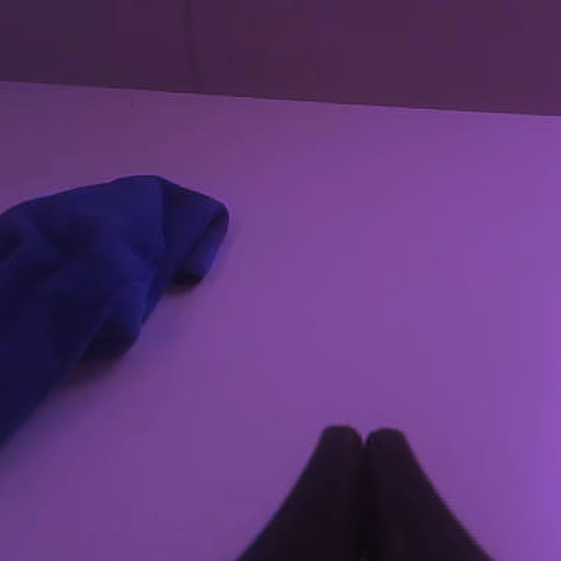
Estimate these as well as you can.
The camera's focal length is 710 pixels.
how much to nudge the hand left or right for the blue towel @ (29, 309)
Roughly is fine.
15 cm to the left
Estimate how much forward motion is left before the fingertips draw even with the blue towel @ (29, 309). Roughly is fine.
21 cm
